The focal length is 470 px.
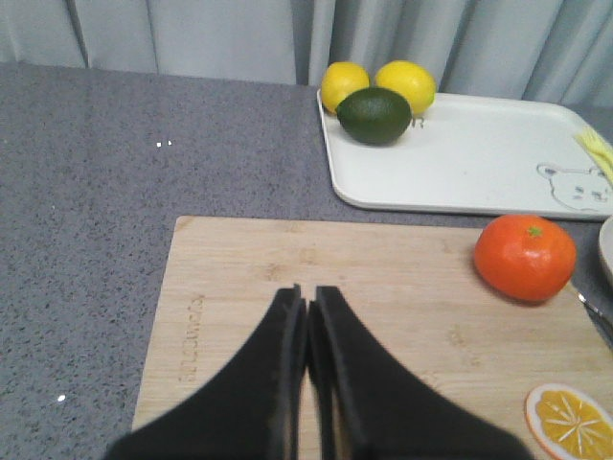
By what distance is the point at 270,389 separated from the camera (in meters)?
0.072

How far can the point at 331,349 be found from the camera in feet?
0.288

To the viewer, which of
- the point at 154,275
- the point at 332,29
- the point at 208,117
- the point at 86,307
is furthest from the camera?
the point at 332,29

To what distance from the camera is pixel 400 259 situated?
1.293 ft

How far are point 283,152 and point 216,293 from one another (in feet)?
0.745

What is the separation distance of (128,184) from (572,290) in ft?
1.320

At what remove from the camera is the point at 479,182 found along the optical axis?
52.3 centimetres

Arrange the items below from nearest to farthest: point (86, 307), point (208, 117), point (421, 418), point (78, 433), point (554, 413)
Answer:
point (421, 418) < point (78, 433) < point (554, 413) < point (86, 307) < point (208, 117)

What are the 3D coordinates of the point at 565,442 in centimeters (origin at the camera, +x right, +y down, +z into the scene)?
(15.6, 14.1, 28.5)

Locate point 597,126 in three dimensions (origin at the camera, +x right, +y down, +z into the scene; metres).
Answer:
(0.424, -0.121, 0.693)

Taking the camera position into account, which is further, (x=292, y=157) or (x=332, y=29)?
(x=332, y=29)

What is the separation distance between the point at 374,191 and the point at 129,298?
25.8 cm

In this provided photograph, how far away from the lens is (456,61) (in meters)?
0.720

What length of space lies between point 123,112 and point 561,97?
652 mm

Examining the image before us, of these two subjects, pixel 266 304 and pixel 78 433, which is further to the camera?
pixel 266 304

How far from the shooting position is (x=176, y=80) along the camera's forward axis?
2.064 feet

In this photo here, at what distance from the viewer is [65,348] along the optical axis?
0.310 metres

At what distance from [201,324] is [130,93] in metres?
0.378

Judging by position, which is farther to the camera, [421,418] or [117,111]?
[117,111]

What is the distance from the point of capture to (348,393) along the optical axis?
0.232 ft

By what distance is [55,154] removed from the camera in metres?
0.470

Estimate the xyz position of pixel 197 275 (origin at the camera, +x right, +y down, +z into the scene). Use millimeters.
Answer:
(-81, 50, 350)

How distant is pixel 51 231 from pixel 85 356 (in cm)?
13.1
